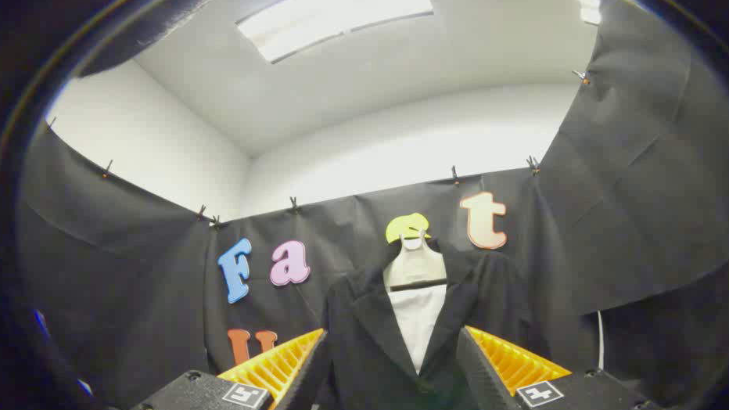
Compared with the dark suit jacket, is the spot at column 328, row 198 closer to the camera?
no
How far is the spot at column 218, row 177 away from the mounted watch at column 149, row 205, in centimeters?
not in view
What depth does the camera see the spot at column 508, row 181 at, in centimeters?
roughly 104.8 centimetres
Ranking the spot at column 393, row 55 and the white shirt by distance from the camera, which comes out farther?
the spot at column 393, row 55
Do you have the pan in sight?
no
